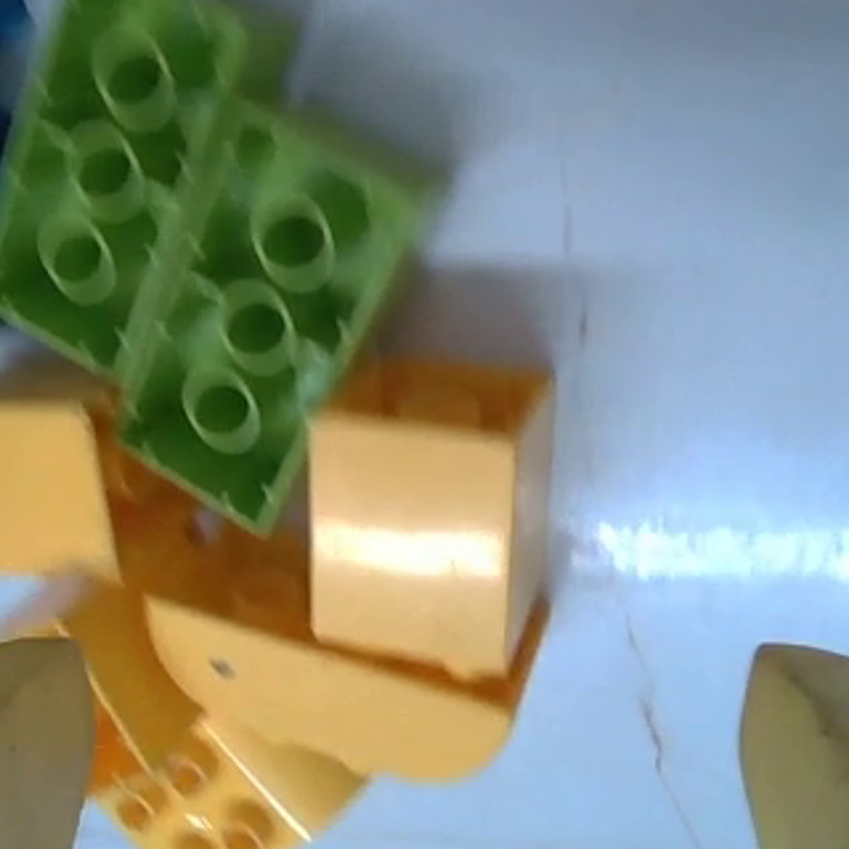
Robot, how far are your fingertips from the orange-yellow brick @ 423,521? A rough figure will do. -> About 0.06 m.
